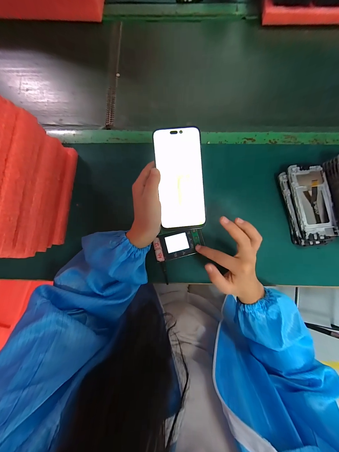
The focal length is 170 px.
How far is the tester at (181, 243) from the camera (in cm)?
31.4
